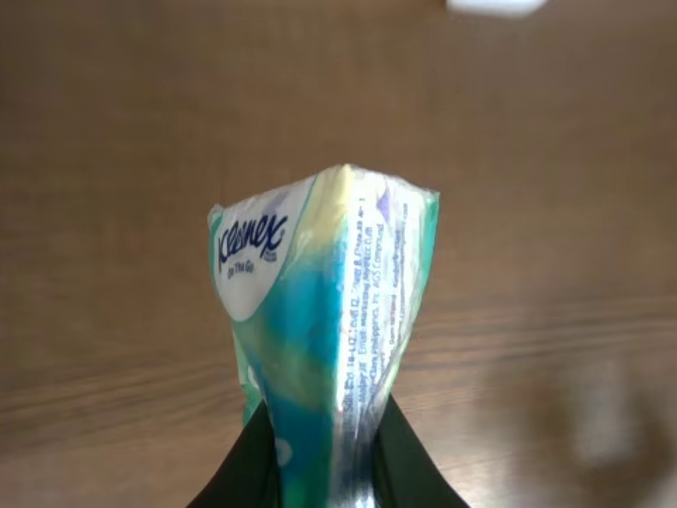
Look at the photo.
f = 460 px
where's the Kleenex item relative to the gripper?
held between the gripper's dark fingers
Give me the depth of the pack at [325, 305]. No need to be exact. Reply in plain English.
The camera's distance to the pack at [325, 305] comes out to 3in.
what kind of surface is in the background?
It's a brown surface that looks like wood grain.
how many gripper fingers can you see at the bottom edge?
two
By what amount is the spot at [652, 82] deeper than the spot at [464, 102]? No need to be exact. Reply in plain English.
With the spot at [464, 102] set to zero depth, the spot at [652, 82] sits at 2in.
Estimate how far the pack at [325, 305] lies from the spot at [509, 479] in the physical scene. No need to be exact. Reply in plain English.
distance from the spot at [509, 479] to the pack at [325, 305] is roughly 13in
